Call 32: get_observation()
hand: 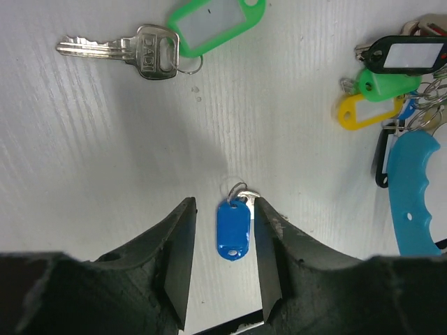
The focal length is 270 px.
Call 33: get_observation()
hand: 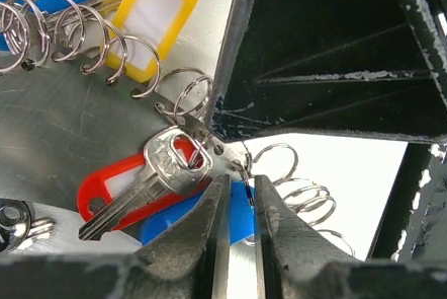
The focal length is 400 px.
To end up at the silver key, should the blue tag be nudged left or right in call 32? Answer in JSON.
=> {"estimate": "left"}
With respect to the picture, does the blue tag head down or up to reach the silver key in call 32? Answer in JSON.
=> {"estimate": "up"}
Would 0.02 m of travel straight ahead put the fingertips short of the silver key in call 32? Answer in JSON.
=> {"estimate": true}
